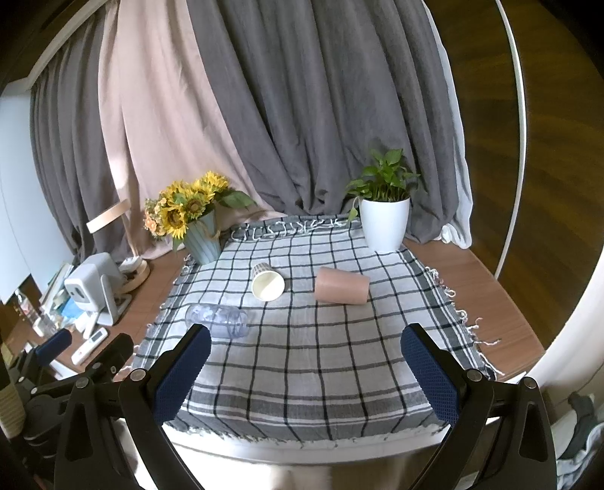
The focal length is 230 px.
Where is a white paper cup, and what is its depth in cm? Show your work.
Pixel: (267, 281)
Opposite edges: (251, 282), (284, 282)
Size in the image = 284 − 251 = 33 px
Real size ≈ 7.3 cm
Distance from the camera = focal length × real size / size in the image = 230 × 7.3 / 33 = 50.9 cm
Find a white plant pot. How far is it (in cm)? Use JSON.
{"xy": [384, 220], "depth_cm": 55.7}
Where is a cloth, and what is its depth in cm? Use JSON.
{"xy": [315, 84], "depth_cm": 48.9}
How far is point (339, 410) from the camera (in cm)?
29.3
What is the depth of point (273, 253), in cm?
70.3
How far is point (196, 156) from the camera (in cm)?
65.3
